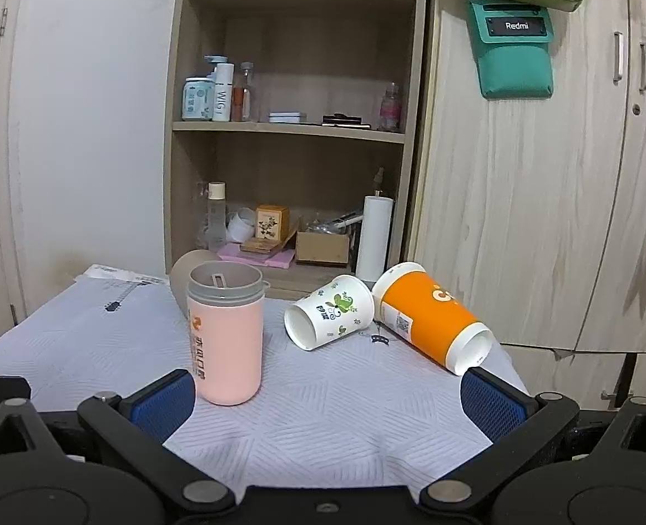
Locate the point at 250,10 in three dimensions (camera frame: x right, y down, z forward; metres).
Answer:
(-0.175, -0.607, 0.854)

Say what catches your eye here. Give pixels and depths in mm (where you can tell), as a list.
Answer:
- tan cup [180, 277]
- orange cup [434, 322]: 418 mm
- pink cup [225, 338]: 302 mm

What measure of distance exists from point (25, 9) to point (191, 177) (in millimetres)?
1064

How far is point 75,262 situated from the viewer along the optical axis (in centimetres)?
128.2

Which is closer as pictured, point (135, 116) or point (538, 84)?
point (538, 84)

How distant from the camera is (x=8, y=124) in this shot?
1.095 m

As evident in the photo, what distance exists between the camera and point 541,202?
66.1cm

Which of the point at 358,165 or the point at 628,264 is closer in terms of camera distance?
the point at 628,264

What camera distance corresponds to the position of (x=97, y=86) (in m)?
1.090

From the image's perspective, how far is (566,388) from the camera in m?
0.774

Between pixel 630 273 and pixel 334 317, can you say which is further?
pixel 630 273

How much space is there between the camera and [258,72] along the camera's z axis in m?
0.967

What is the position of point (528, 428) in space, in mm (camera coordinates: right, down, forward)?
(41, 33, 71)

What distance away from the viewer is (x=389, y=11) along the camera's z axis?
781mm

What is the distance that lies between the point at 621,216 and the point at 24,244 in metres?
1.816

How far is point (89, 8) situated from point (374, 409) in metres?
1.425

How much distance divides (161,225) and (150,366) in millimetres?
927

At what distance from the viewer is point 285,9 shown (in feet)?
2.765
